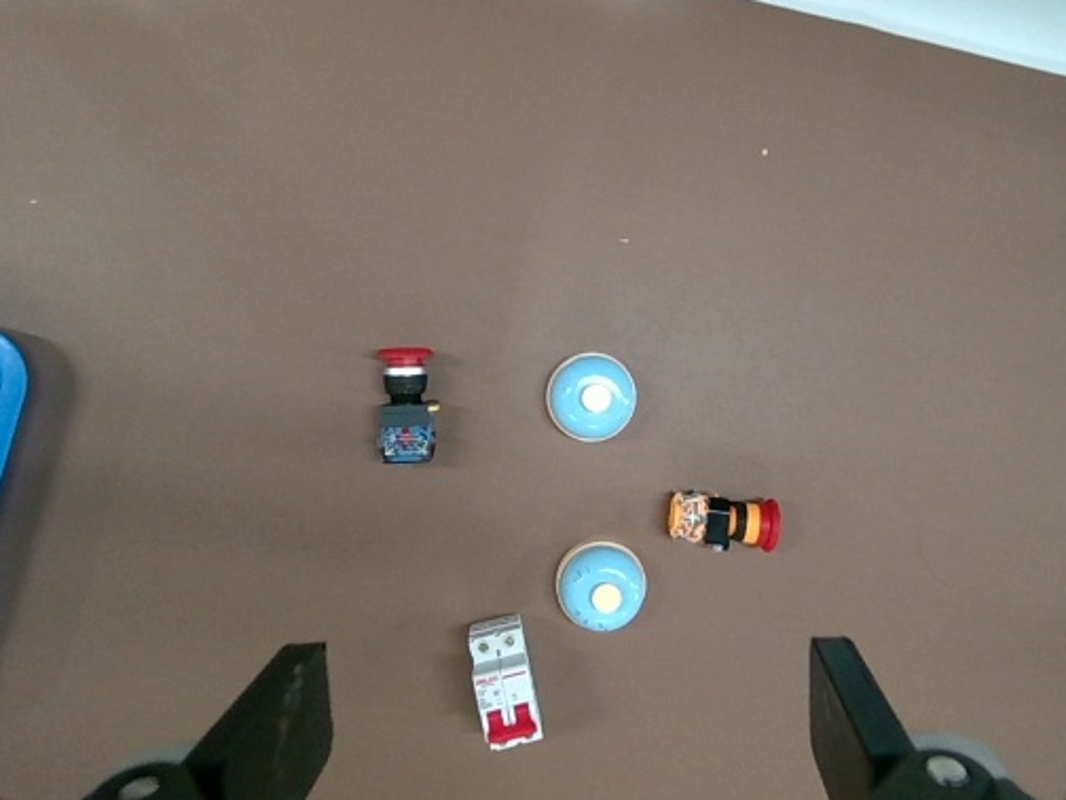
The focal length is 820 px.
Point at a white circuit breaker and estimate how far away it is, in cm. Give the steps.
Pixel: (502, 676)
Edge pixels: (491, 621), (515, 745)
Span in the image = sqrt((515 - 491)^2 + (745 - 621)^2) = 126 px
Real span ≈ 8.0 cm
Depth = focal length * real span / span in the image = 820 * 8.0 / 126 = 52.1 cm
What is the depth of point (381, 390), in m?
0.58
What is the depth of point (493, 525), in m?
0.59
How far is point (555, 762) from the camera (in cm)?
58.8
